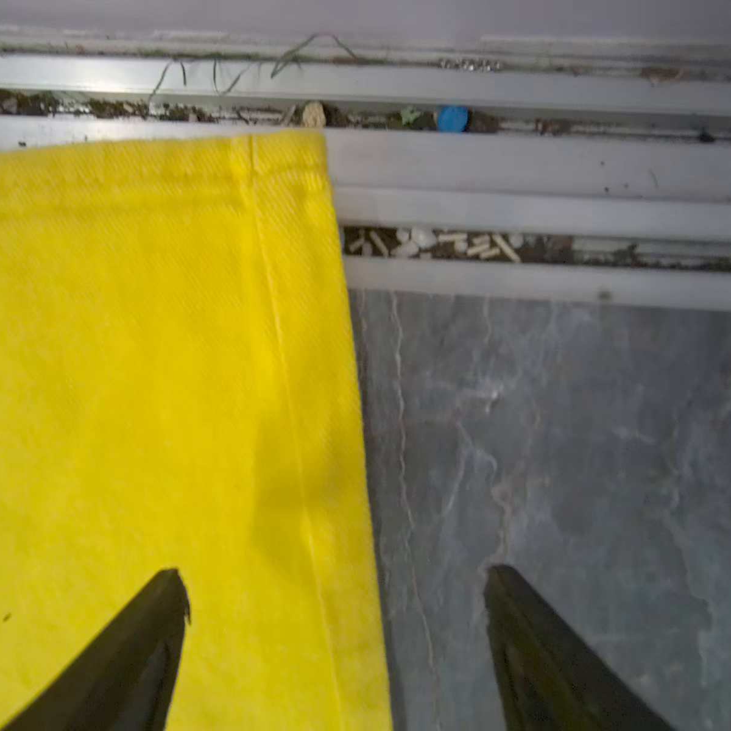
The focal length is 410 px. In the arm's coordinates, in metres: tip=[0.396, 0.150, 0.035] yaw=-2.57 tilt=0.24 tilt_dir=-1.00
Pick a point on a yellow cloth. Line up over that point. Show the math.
Yellow cloth: at (49, 399)
Going straight down, the gripper lands at: (321, 528)
Gap right in the image ≈ -0.076 m
Gap up in the image ≈ 0.036 m
Image right, in the arm's axes = (cos(yaw), sin(yaw)) = (cos(-2.57), sin(-2.57)) = (-0.841, -0.541)
Image up, in the arm's axes = (-sin(yaw), cos(yaw)) = (0.541, -0.841)
Move = gap right * image right + gap up * image up = -0.076 * (-0.841, -0.541) + 0.036 * (0.541, -0.841) = (0.083, 0.011) m
Goal = tip + move = (0.396, 0.150) + (0.083, 0.011) = (0.479, 0.161) m
Distance to move = sqrt(0.083^2 + 0.011^2) = 0.084 m
Already lined up (within 0.02 m)? 0.084 >= 0.02, so no
